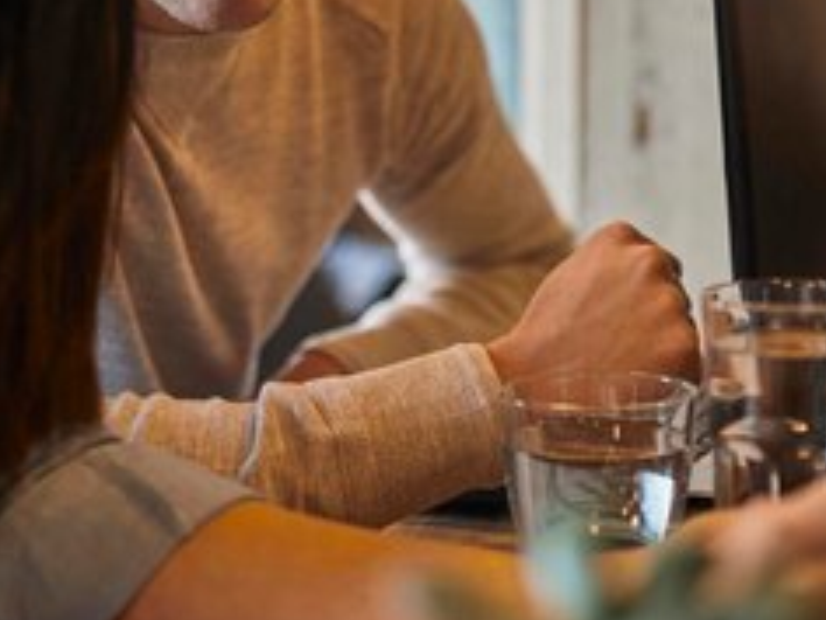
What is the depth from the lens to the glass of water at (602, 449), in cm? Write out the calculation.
Edges: (509, 460), (691, 460)
True size parallel to the image plane ~ 9.0 cm
Apparent size = 691 - 509 = 182 px
Focal length ~ 2100 px
Depth = focal length * true size / apparent size = 2100 * 9.0 / 182 = 103.8 cm
